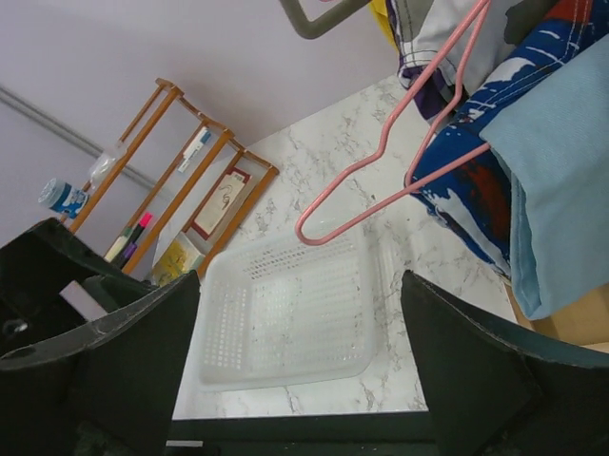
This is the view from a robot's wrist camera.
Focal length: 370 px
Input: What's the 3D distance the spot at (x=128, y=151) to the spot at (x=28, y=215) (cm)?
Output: About 34.1 cm, straight-line.
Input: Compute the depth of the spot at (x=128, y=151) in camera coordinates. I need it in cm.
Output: It's roughly 77.5 cm from the lens.
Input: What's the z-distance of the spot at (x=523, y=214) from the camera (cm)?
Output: It's roughly 26.0 cm from the lens.
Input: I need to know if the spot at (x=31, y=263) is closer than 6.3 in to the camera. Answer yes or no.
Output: No
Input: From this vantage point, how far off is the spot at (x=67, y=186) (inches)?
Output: Close to 29.9 in.
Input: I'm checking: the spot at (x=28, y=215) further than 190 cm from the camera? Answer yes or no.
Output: No
